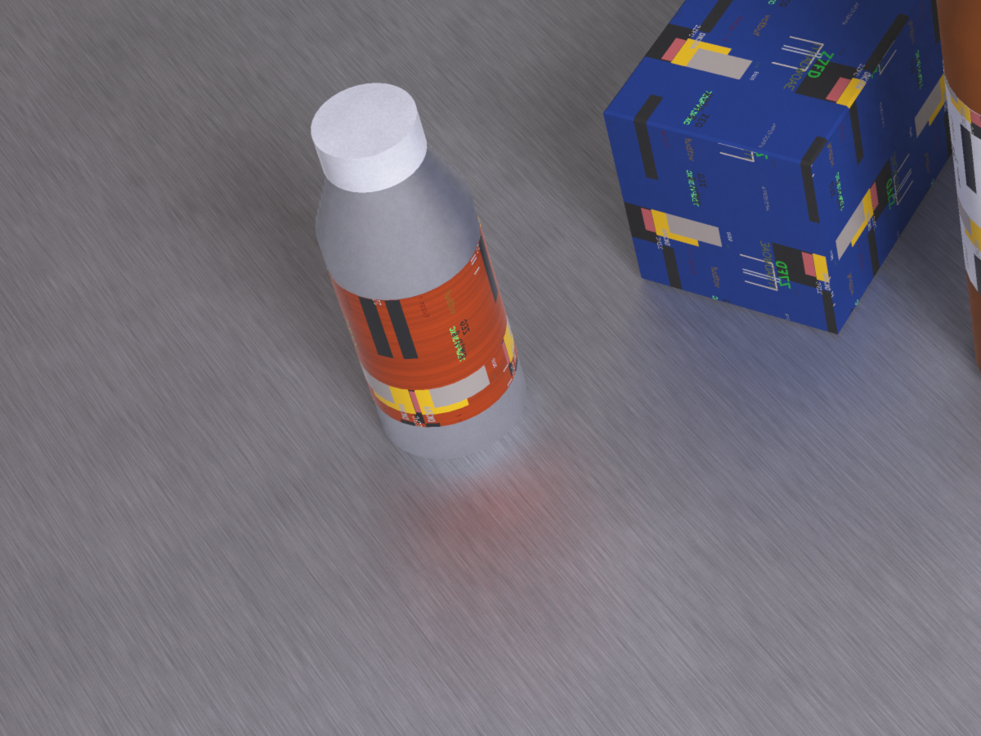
Which one's nearer, point <279, 89> or the bottle at <414, 277>? Reply in plain English.
=> The bottle at <414, 277> sits closer.
Distance between point <79, 725> and the bottle at <414, 277> please
No need to be exact. Reply in plain English.
=> 0.16 meters or so.
Depth reading at point <722, 212>? No need to be exact. Reply in plain English.
=> I'd say 0.83 meters.
Quick one: depth of point <861, 62>? No need to be exact. Reply in plain English.
=> The depth is 0.81 meters.
Please verify whether the lens is less than 1.8 meters from point <466, 172>. Reply YES or NO.
=> YES
Depth reading at point <861, 67>? No need to be exact. Reply in plain English.
=> 0.81 meters.
How far is it from point <959, 114> over to point <861, 67>? No need to be exact. Reply in plain English.
=> Straight line: 0.08 meters.
